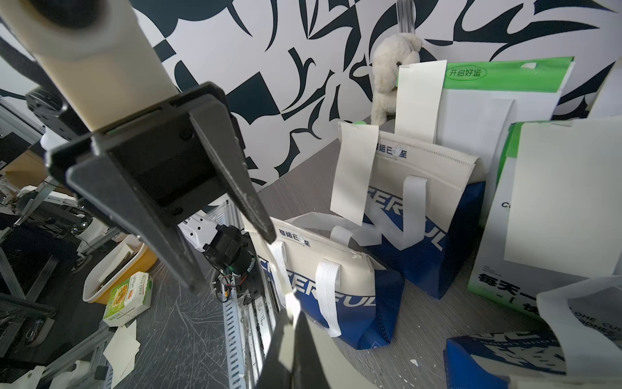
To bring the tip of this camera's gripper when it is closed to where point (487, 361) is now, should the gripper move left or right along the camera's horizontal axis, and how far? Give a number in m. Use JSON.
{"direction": "right", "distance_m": 0.154}

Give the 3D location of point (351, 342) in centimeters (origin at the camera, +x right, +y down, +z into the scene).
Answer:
(7.9, 20.8, 33.1)

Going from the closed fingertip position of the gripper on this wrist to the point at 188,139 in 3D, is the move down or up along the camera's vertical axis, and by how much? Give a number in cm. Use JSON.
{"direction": "up", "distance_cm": 8.4}

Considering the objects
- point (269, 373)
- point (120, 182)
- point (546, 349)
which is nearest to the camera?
point (269, 373)

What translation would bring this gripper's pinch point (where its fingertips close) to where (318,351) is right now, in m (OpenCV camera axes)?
(0.035, 0.209, 0.295)

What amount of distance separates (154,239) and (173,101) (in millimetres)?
78

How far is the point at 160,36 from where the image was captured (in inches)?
20.68

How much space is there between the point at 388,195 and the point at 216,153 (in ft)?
0.910

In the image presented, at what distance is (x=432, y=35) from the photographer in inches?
24.68

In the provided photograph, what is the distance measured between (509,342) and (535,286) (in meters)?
0.073

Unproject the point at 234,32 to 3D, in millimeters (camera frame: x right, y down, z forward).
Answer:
(-171, -398, 569)

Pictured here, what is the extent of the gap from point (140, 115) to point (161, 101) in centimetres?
1.4

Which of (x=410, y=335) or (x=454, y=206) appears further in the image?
(x=410, y=335)

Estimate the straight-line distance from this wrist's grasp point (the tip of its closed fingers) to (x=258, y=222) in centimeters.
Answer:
4.6

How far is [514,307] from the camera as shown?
0.995ft

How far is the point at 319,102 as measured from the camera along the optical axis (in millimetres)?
749

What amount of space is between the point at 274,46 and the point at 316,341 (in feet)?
2.255

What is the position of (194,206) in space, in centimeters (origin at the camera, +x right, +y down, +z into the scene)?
(-7.7, 0.7, 16.1)

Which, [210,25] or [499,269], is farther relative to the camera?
[210,25]

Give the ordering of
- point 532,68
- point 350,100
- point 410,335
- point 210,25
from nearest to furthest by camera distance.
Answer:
point 532,68, point 410,335, point 210,25, point 350,100

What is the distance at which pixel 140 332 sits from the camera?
0.619 m

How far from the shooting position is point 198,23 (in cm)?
53.7

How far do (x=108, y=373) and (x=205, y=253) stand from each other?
1.452ft

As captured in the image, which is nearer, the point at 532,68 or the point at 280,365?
the point at 280,365

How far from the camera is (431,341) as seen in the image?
342 millimetres

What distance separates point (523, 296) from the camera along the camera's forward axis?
281 millimetres

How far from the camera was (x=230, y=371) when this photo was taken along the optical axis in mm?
447
